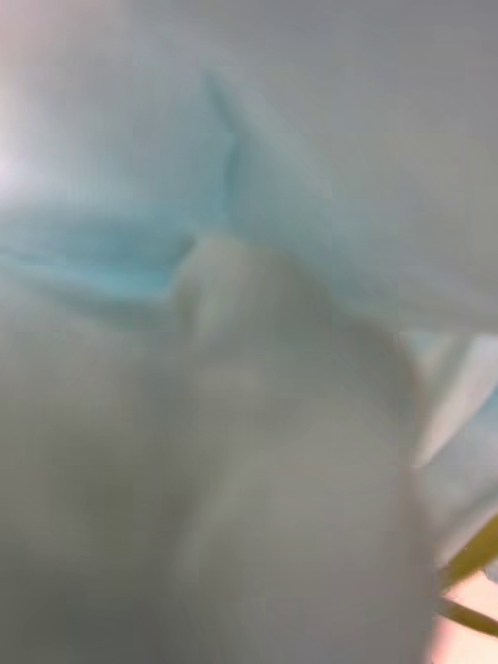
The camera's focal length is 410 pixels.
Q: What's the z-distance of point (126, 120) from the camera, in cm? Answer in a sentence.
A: Its depth is about 10.5 centimetres.
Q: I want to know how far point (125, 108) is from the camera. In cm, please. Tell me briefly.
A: 10.5 centimetres, roughly.
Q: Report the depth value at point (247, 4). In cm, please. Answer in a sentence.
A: I'd estimate 14.2 centimetres.
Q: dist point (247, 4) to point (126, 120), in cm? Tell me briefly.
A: Just about 7.7 centimetres.
